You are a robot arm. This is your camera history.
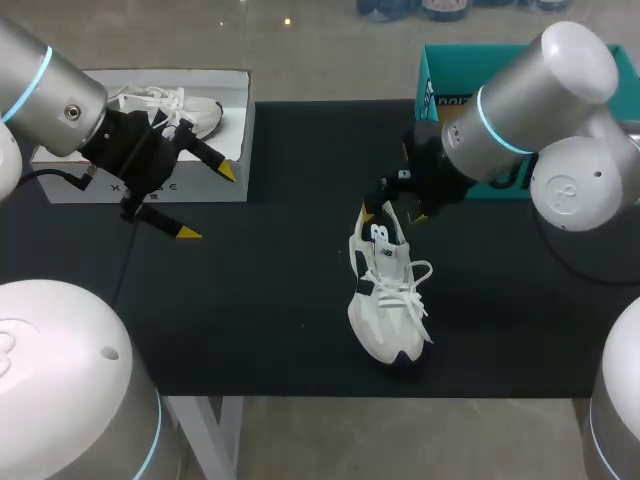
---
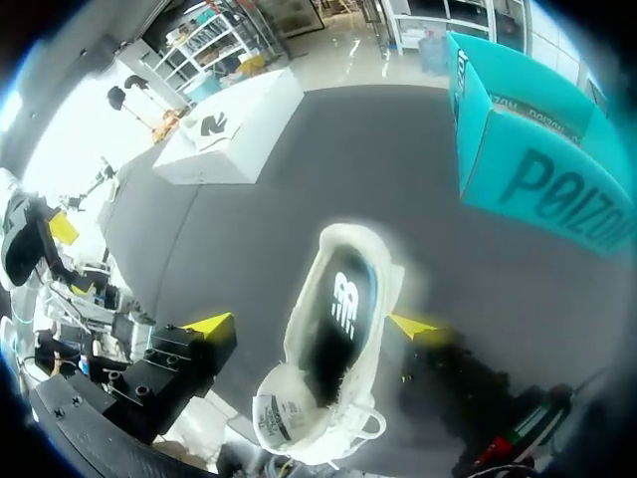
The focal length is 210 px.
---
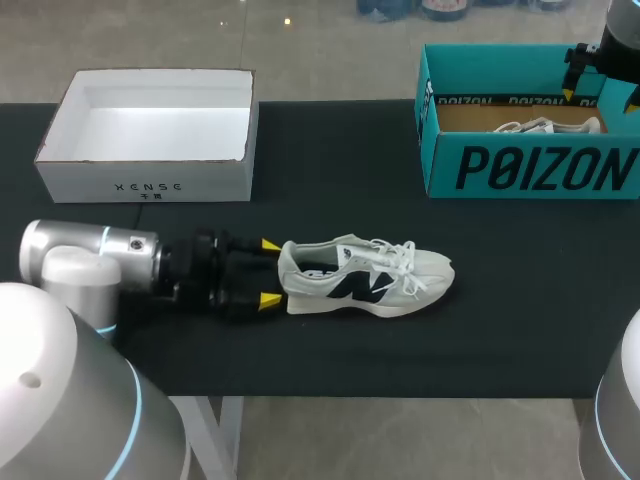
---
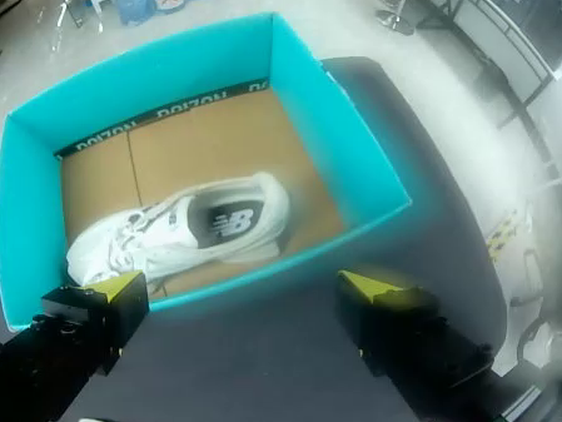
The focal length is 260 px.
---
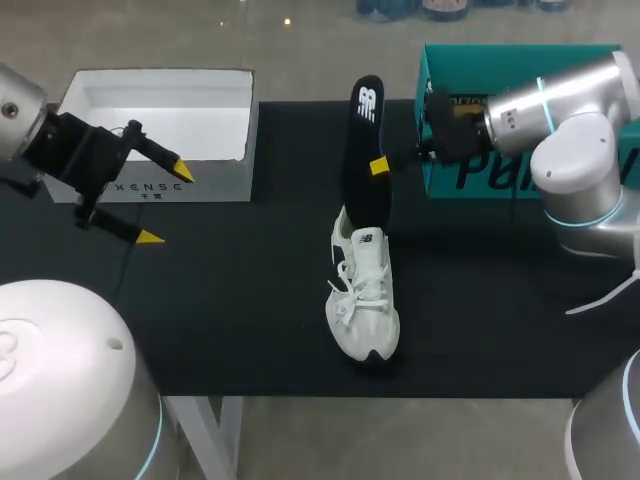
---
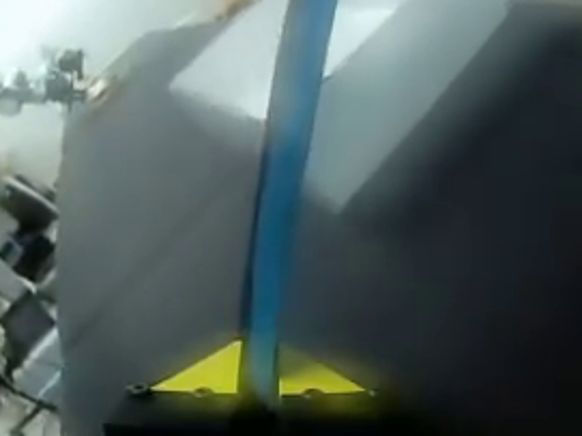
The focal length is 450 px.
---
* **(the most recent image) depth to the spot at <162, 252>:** 0.545 m
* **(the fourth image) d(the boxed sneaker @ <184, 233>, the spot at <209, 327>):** 0.157 m
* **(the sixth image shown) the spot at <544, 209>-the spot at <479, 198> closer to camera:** the spot at <544, 209>
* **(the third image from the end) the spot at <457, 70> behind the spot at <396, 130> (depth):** 1.235 m
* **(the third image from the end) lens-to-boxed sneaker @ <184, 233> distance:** 0.222 m
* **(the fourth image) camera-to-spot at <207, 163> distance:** 0.364 m
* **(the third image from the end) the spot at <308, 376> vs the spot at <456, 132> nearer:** the spot at <308, 376>
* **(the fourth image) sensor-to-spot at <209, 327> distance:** 0.309 m
